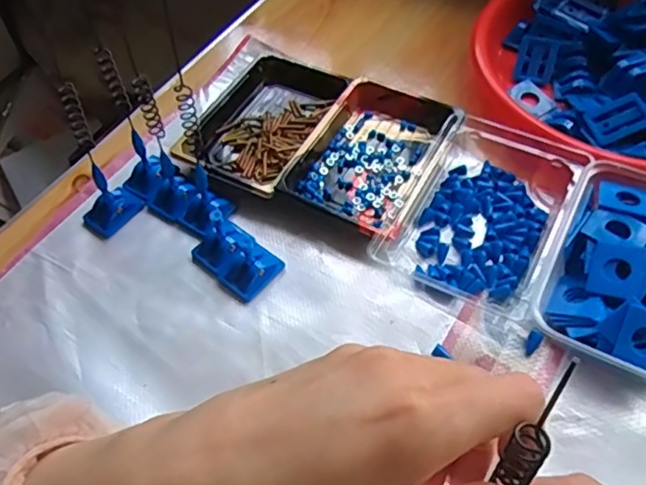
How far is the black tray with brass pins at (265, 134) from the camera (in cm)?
54.6
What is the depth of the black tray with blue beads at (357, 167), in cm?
50.7
